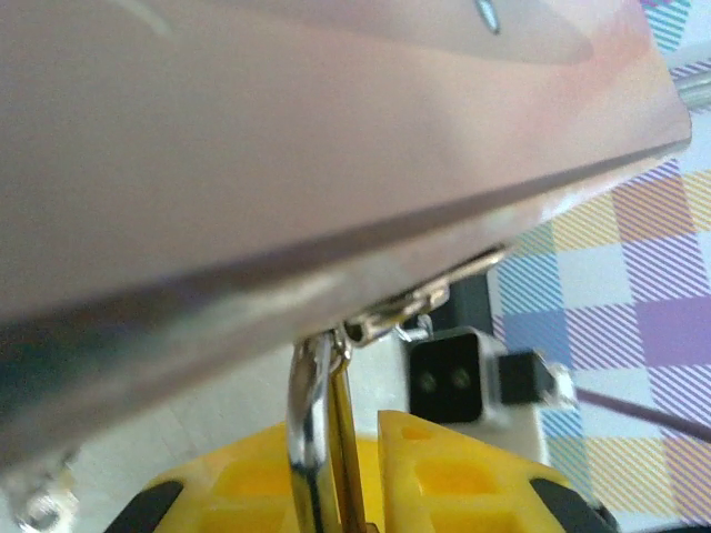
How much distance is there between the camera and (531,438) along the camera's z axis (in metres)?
0.179

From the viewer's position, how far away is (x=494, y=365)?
0.191m

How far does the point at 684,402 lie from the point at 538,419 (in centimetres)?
51.1

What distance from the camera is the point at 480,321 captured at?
517mm

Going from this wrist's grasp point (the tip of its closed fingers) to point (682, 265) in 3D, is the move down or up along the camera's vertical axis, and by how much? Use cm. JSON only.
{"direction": "up", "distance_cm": 3.8}

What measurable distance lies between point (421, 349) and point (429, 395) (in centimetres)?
2.2

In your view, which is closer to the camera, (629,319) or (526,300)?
(629,319)

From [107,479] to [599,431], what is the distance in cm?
61.1

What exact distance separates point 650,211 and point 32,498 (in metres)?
0.733

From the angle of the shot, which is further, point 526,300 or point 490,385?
point 526,300

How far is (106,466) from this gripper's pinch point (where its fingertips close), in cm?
11.5

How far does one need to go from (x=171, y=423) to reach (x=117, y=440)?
0.085 ft

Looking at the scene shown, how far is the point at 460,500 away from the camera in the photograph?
59mm

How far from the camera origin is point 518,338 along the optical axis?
653mm

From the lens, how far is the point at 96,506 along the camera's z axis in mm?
151

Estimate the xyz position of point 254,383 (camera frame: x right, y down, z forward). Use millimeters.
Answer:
(-51, 63, 237)

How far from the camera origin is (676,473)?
531mm

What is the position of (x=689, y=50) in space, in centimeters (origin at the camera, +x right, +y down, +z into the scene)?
(44.9, -28.7, 57.1)

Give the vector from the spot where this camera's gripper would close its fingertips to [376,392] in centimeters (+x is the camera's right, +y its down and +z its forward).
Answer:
(2.3, 7.4, 29.0)

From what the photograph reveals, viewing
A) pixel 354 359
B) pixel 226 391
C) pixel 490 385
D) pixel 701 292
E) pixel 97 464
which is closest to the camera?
pixel 97 464

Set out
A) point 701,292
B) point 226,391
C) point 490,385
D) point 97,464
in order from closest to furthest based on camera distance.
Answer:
point 97,464
point 490,385
point 226,391
point 701,292

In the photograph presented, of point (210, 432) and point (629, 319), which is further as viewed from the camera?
point (629, 319)

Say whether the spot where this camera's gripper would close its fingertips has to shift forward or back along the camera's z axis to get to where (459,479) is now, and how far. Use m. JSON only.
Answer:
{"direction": "back", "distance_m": 0.023}

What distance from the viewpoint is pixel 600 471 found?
56.4 cm

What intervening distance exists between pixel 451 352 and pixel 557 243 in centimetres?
54.0

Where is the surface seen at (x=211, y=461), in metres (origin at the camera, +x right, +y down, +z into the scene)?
(-0.022, 0.031, 0.068)

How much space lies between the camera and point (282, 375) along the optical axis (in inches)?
10.29
